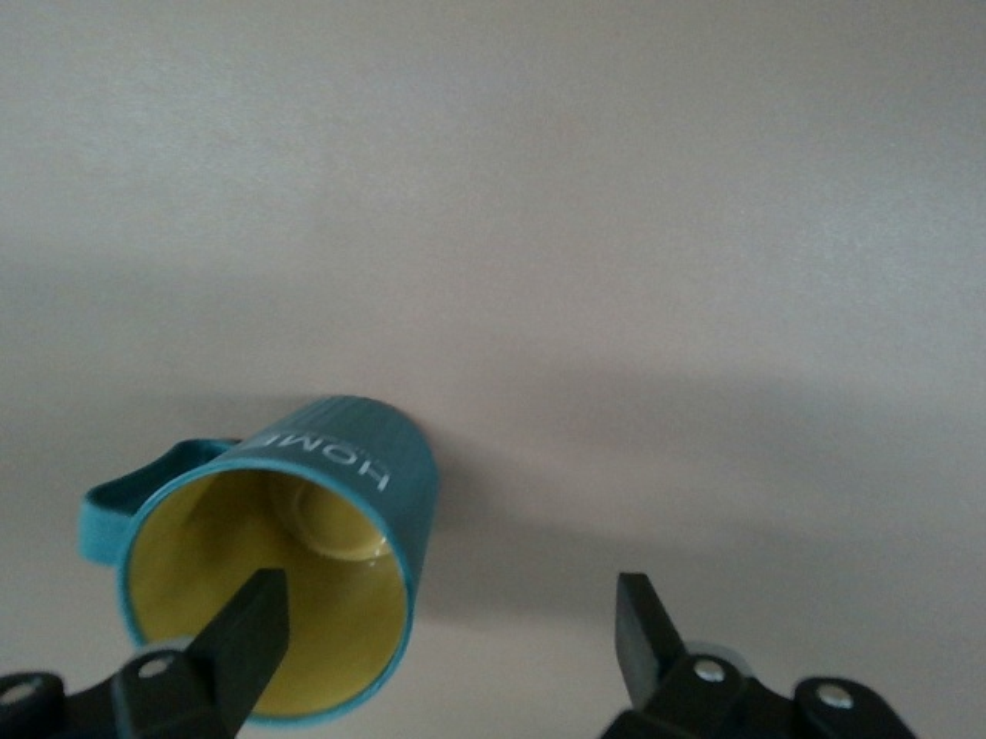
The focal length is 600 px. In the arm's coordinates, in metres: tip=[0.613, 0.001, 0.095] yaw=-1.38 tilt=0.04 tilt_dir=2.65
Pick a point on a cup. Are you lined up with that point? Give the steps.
Cup: at (217, 530)
Spot straight below the gripper: (475, 479)
Error right in the picture ≈ -0.089 m
Error up in the picture ≈ -0.002 m
Picture right, in the arm's axes = (cos(yaw), sin(yaw)) = (cos(-1.38), sin(-1.38)) = (0.190, -0.982)
Picture up, in the arm's axes = (-sin(yaw), cos(yaw)) = (0.982, 0.190)
Move = error right * picture right + error up * picture up = -0.089 * (0.190, -0.982) + (-0.002) * (0.982, 0.190) = (-0.019, 0.087) m
Target = tip + move = (0.613, 0.001) + (-0.019, 0.087) = (0.594, 0.088) m
Length of the move = sqrt((-0.019)^2 + 0.087^2) = 0.089 m
Lined up (within 0.02 m)? 0.089 >= 0.02, so no
